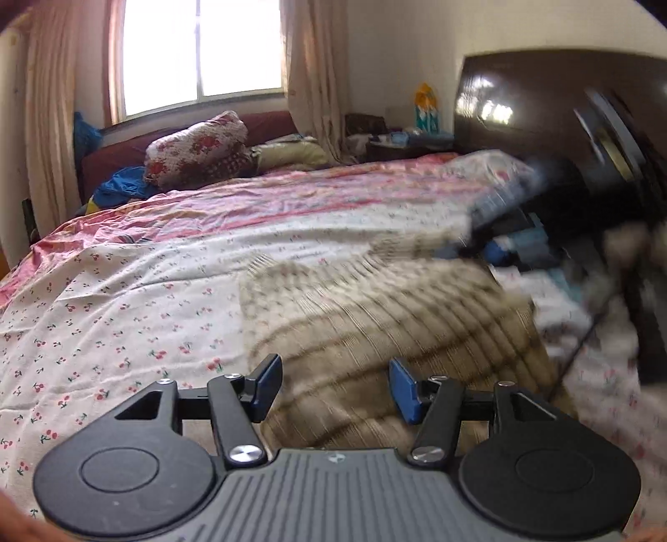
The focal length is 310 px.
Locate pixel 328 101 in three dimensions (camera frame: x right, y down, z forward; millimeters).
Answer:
(-54, -1320, 1884)

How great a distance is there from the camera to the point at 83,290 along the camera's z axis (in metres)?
0.354

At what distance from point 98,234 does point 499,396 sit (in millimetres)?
913

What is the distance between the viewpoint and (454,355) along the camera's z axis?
0.513ft

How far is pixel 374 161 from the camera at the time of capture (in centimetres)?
179.3

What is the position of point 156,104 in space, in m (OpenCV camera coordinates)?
(-1.376, -1.418, 1.760)

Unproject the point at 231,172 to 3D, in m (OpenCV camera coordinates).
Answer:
(-0.581, -0.652, 1.567)

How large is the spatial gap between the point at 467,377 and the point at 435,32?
2.165 meters

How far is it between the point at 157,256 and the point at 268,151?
4.266ft

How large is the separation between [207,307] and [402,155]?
4.787ft

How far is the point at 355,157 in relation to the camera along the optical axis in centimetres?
200.0

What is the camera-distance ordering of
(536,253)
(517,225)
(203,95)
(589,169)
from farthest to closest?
(203,95)
(536,253)
(517,225)
(589,169)

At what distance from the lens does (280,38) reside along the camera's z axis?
5.444 ft

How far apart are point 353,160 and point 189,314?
6.350 feet

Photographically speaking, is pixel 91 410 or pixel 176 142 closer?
pixel 91 410

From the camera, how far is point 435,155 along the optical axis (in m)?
1.346

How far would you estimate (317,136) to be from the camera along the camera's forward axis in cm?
194.0

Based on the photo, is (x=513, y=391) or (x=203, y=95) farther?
(x=203, y=95)

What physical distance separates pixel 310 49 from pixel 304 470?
2.385 metres

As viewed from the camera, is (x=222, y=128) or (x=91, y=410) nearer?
(x=91, y=410)

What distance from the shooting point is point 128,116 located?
5.510ft

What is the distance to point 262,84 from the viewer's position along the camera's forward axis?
77.23 inches

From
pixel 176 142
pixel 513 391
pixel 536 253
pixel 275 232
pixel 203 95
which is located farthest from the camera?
pixel 203 95
